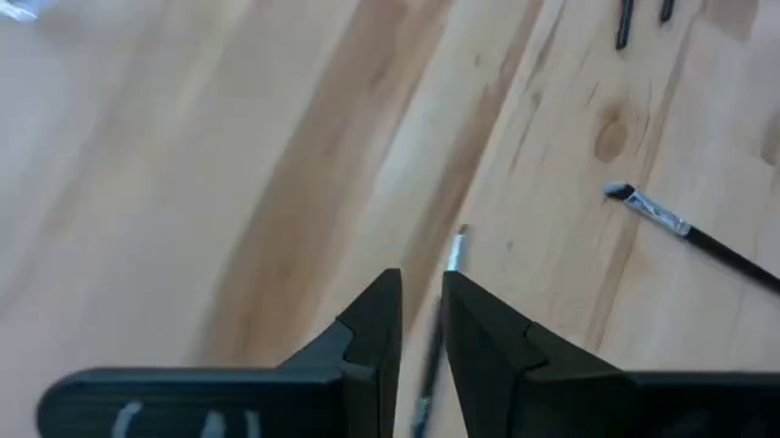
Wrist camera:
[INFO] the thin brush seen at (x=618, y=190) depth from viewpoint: 21 cm
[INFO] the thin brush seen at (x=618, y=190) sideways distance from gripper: right: 11 cm
